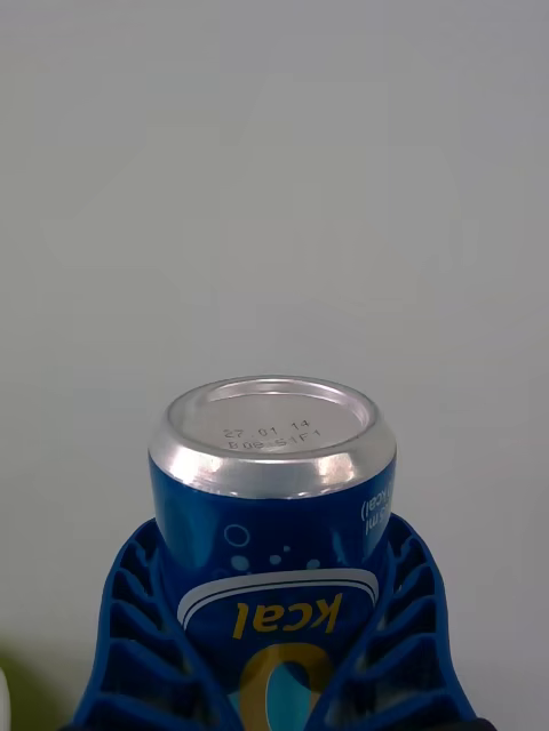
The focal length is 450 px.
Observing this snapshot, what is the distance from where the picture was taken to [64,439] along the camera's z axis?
0.222 m

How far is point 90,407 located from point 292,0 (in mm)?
193

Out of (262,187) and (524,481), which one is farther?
(524,481)

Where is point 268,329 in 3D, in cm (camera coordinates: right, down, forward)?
(-0.1, -1.8, 20.3)

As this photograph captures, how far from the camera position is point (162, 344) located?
20.7cm

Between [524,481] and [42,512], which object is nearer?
[524,481]

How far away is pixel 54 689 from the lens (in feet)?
0.942

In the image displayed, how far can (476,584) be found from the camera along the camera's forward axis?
230 mm

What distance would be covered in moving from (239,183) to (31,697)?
1.120 ft

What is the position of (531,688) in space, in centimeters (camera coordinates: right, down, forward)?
(14.8, 18.2, 25.3)

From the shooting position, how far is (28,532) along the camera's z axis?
0.244 metres

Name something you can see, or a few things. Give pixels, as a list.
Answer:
- can (272, 504)

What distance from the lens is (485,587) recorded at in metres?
0.231

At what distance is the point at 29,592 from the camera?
0.856ft

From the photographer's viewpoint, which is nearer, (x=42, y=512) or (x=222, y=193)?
(x=222, y=193)

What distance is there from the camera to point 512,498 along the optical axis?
215mm

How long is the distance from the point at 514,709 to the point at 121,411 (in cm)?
28.3

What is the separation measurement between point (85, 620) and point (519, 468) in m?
0.257
